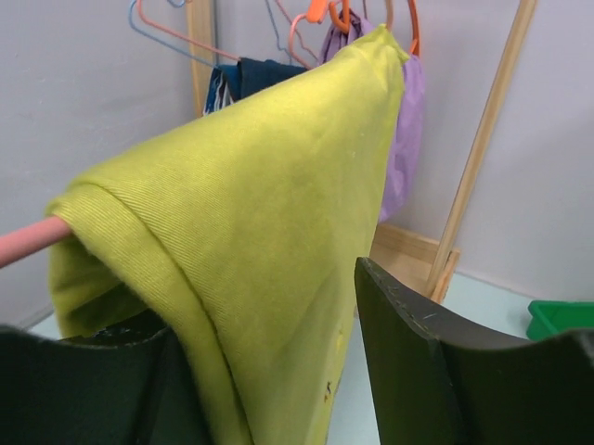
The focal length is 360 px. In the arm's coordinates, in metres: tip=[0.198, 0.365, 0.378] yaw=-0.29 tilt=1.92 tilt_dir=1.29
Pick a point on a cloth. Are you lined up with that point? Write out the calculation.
Cloth: pixel (234, 232)
Going straight down, the gripper lands at: (298, 265)
Offset right in the picture ≈ -0.020 m
Offset up in the picture ≈ -0.029 m, ignoring height (the point only appears above the landing spot because of the viewpoint)
Picture right, in the arm's axes = (cos(yaw), sin(yaw)) = (cos(-0.29), sin(-0.29)) = (0.958, -0.286)
Picture up, in the arm's axes = (-sin(yaw), cos(yaw)) = (0.286, 0.958)
Move = offset right * picture right + offset up * picture up = -0.020 * (0.958, -0.286) + (-0.029) * (0.286, 0.958) = (-0.027, -0.022) m
Goal = tip + move = (0.198, 0.365) + (-0.027, -0.022) = (0.171, 0.343) m
Length of the move = sqrt((-0.027)^2 + (-0.022)^2) = 0.035 m
Lined up (within 0.02 m)? 0.035 >= 0.02, so no
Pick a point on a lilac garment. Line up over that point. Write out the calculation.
Lilac garment: pixel (405, 148)
Going straight down, the gripper lands at: (298, 265)
Offset right in the picture ≈ 0.154 m
Offset up in the picture ≈ 0.387 m
Picture right, in the arm's axes = (cos(yaw), sin(yaw)) = (cos(-0.29), sin(-0.29)) = (0.958, -0.286)
Picture up, in the arm's axes = (-sin(yaw), cos(yaw)) = (0.286, 0.958)
Move = offset right * picture right + offset up * picture up = 0.154 * (0.958, -0.286) + 0.387 * (0.286, 0.958) = (0.258, 0.327) m
Goal = tip + move = (0.198, 0.365) + (0.258, 0.327) = (0.456, 0.692) m
Length of the move = sqrt(0.258^2 + 0.327^2) = 0.417 m
Lined up before the move (within 0.02 m)? 0.417 >= 0.02, so no
